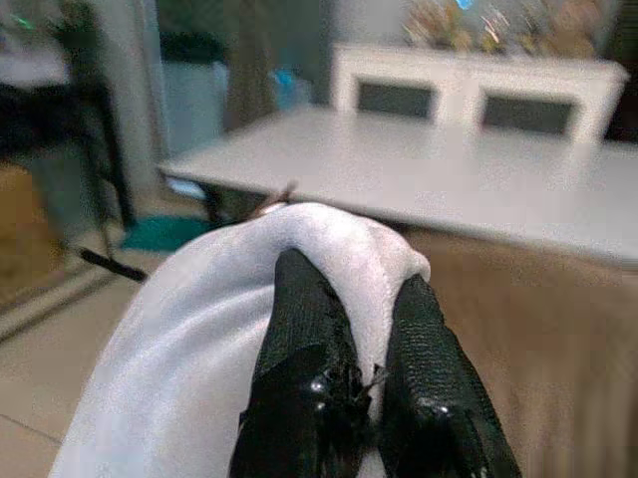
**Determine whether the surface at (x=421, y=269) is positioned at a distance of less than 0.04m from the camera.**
no

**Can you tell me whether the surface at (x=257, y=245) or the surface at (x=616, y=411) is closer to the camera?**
the surface at (x=257, y=245)

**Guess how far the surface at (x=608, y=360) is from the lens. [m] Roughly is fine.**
0.40m

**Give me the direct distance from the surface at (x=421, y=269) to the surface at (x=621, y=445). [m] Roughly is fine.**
0.43m

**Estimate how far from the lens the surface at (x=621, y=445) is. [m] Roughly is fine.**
0.37m

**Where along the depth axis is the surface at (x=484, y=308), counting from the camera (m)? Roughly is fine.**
0.42m

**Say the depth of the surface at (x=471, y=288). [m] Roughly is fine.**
0.42m

